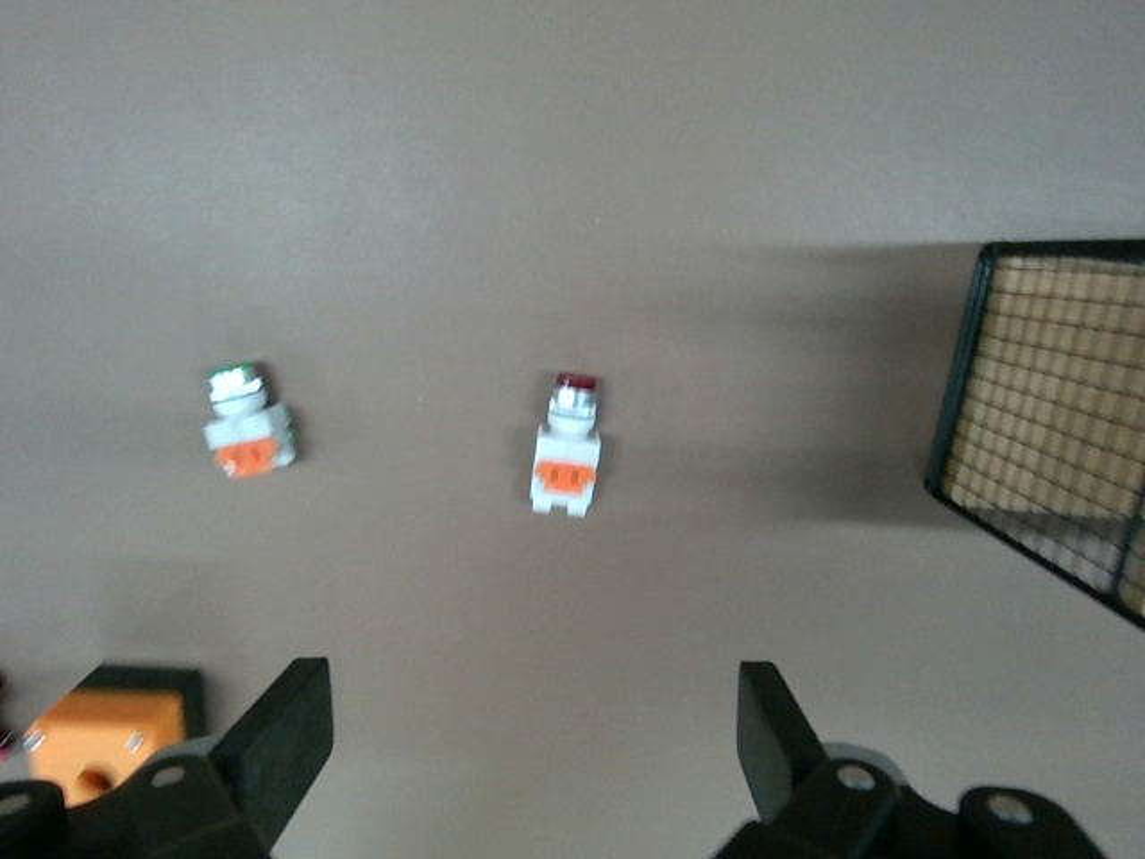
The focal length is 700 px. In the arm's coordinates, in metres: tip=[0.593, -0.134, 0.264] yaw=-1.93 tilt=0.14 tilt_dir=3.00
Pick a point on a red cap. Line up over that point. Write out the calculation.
Red cap: pixel (569, 380)
Going straight down, the gripper lands at: (546, 450)
Error right in the picture ~ 0.015 m
Error up in the picture ~ 0.038 m
Picture right, in the arm's axes = (cos(yaw), sin(yaw)) = (cos(-1.93), sin(-1.93)) = (-0.352, -0.936)
Picture up, in the arm's axes = (-sin(yaw), cos(yaw)) = (0.936, -0.352)
Move = error right * picture right + error up * picture up = 0.015 * (-0.352, -0.936) + 0.038 * (0.936, -0.352) = (0.030, -0.027) m
Target = tip + move = (0.593, -0.134) + (0.030, -0.027) = (0.623, -0.161) m
Length of the move = sqrt(0.030**2 + (-0.027)**2) = 0.040 m
Lined up to begin with (within 0.02 m)? 0.040 >= 0.02, so no
